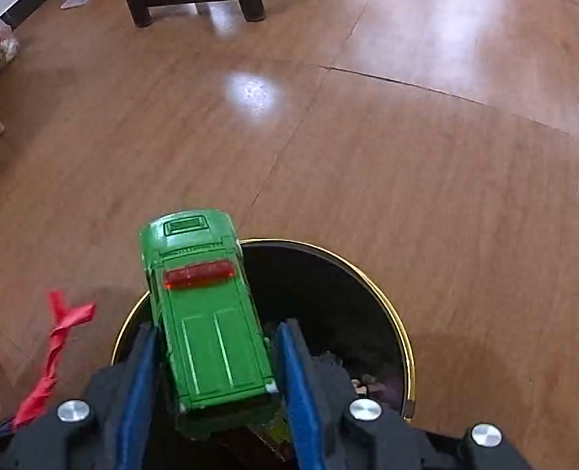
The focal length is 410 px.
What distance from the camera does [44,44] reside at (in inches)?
47.43

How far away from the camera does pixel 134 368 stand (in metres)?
0.089

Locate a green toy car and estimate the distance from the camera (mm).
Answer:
(208, 317), 114 mm

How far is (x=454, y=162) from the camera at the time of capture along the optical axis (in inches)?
26.18

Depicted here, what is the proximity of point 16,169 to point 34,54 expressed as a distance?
641 millimetres

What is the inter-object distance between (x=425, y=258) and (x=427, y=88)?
1.238 feet

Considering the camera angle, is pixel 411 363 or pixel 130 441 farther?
pixel 411 363

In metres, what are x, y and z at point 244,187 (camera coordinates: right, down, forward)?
(-0.078, -0.083, 0.705)

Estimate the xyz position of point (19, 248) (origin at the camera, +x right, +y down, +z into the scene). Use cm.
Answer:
(-56.2, 3.0, 72.4)

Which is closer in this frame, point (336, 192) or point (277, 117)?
point (336, 192)

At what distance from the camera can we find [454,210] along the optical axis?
24.41 inches

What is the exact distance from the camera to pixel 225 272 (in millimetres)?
123

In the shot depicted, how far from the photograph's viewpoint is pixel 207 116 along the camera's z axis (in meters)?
0.811

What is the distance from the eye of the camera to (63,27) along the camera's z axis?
124.7 centimetres

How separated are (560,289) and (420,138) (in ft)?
1.173

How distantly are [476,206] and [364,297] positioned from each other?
1.290 feet

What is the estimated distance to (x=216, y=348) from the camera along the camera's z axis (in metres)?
0.109

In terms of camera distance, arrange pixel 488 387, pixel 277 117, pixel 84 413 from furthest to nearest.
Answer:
pixel 277 117
pixel 488 387
pixel 84 413
